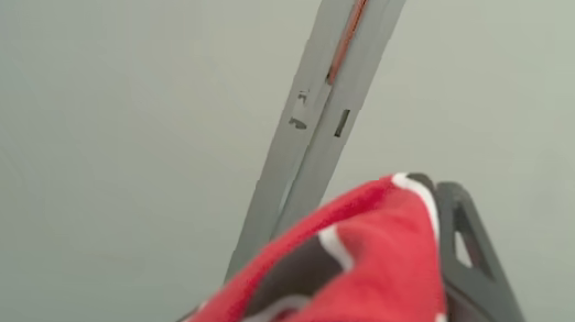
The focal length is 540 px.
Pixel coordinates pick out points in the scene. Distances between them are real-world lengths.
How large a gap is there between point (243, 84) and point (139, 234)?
208 millimetres

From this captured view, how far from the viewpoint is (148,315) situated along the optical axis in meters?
0.694

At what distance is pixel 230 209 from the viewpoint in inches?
25.39

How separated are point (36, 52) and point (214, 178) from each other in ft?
0.670

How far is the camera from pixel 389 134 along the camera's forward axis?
62.6 centimetres

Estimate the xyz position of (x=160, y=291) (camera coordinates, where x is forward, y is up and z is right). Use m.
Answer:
(0.683, -0.154, -0.144)

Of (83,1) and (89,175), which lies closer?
(83,1)

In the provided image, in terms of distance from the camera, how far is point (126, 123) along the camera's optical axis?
1.929ft

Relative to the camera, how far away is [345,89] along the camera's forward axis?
0.599 m

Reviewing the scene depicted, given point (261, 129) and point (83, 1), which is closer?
point (83, 1)

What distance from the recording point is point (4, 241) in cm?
62.8

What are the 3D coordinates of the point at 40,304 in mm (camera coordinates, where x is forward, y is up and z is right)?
(668, -160, -266)

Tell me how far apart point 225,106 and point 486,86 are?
0.983 ft

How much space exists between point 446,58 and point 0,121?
17.73 inches

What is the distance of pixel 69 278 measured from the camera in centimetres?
65.8

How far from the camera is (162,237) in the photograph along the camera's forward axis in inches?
25.61

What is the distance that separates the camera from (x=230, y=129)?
60.3 centimetres

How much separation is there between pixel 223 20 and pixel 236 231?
0.244 metres

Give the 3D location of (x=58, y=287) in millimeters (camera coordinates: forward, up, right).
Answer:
(661, -139, -245)

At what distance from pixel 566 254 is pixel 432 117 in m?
0.341
